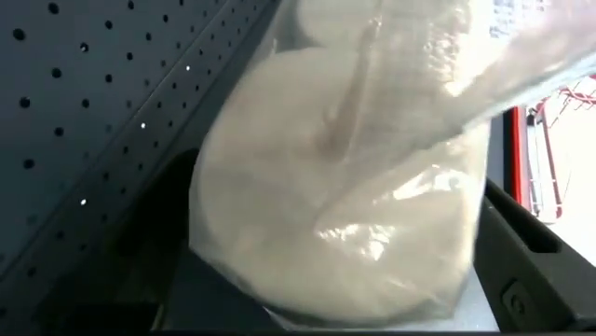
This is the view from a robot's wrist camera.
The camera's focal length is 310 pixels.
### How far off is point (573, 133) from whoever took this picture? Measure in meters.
1.289

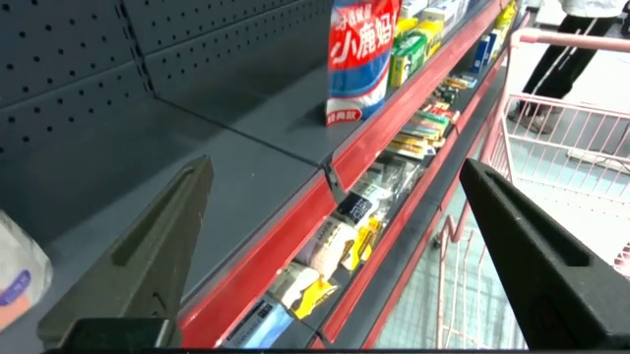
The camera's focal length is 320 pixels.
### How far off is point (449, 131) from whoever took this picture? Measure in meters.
1.076

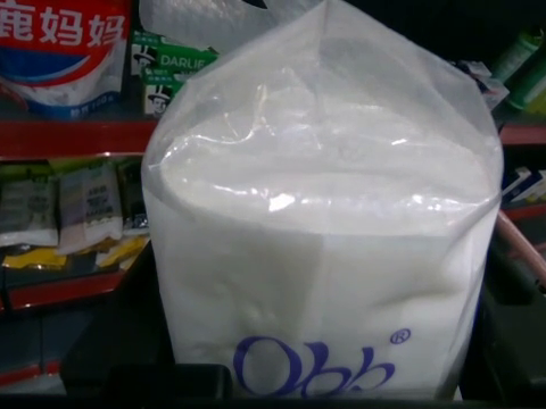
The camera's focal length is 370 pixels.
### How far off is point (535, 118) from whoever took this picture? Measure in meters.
0.716

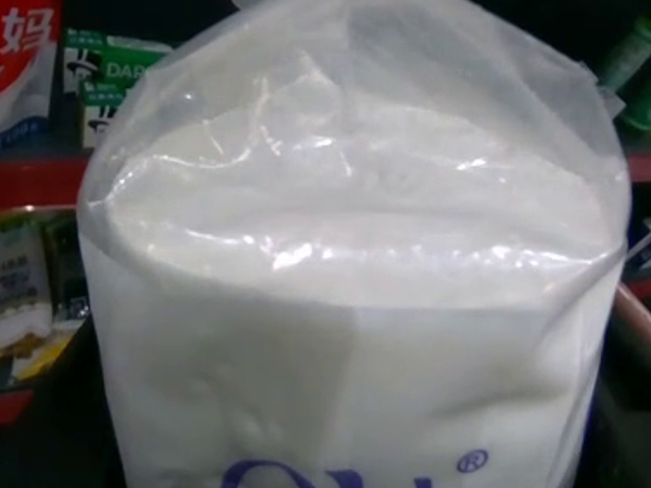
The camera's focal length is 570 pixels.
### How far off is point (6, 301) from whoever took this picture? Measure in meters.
0.656

